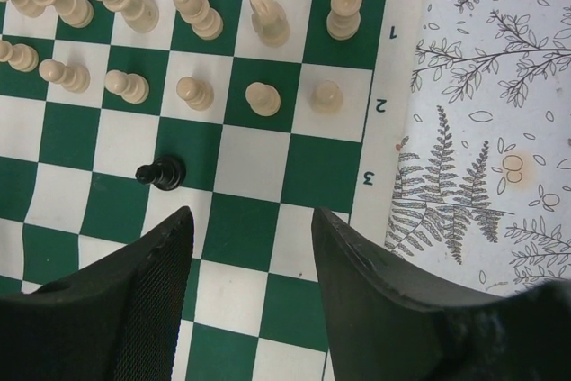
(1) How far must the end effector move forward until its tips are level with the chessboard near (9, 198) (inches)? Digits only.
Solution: 2
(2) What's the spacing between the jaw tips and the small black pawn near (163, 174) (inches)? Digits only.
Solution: 3
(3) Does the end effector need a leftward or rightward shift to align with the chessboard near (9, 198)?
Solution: left
